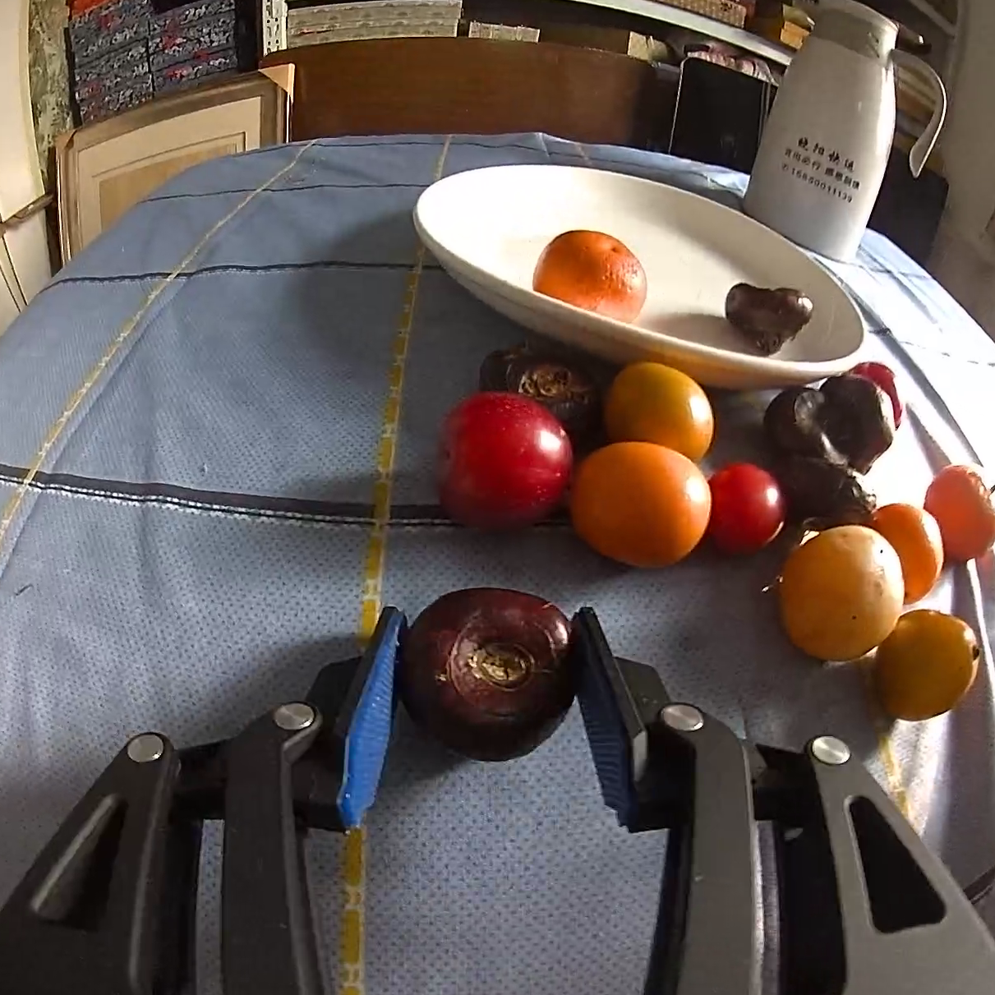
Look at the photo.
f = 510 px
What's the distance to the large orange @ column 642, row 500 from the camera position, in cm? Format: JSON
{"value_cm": 12.7}
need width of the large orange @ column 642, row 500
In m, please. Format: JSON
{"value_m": 0.039}
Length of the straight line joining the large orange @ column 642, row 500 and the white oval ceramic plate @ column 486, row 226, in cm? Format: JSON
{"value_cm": 22.2}
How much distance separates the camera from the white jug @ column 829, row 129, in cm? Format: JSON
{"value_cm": 29.4}
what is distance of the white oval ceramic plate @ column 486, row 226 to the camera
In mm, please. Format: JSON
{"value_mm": 271}
